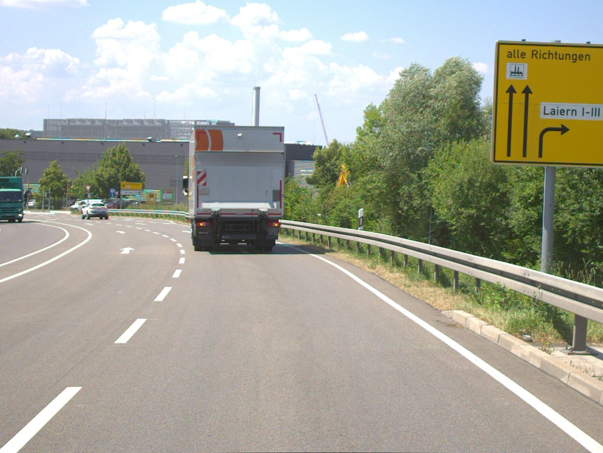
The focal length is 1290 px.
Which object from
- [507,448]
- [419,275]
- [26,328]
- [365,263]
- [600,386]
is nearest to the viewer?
[507,448]

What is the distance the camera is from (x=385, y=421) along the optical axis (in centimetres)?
887

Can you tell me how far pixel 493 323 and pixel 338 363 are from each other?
3.51 m

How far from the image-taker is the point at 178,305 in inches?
739

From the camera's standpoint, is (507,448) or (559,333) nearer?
(507,448)

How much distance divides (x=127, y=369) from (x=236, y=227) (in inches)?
984

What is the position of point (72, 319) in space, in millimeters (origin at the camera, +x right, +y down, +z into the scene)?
(-2888, 1169, 16362)

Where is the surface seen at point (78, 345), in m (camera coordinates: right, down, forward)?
(-2.35, 1.24, 13.60)

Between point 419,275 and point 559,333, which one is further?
point 419,275

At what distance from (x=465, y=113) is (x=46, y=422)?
60.1 metres

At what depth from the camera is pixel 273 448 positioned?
797 centimetres

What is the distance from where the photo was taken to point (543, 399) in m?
9.94

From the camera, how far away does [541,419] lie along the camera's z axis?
9.00 m

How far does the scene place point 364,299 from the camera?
66.1ft

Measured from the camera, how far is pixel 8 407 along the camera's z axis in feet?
31.1

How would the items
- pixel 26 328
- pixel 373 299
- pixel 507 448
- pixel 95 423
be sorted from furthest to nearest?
pixel 373 299 → pixel 26 328 → pixel 95 423 → pixel 507 448

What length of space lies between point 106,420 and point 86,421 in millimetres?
142

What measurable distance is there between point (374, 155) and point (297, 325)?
183ft

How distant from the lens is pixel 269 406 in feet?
31.5

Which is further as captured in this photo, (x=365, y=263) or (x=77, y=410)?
(x=365, y=263)

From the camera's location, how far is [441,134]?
224ft

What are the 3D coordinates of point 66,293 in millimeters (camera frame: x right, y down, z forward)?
(-3778, 1067, 20817)

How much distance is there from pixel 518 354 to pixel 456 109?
56.8 metres
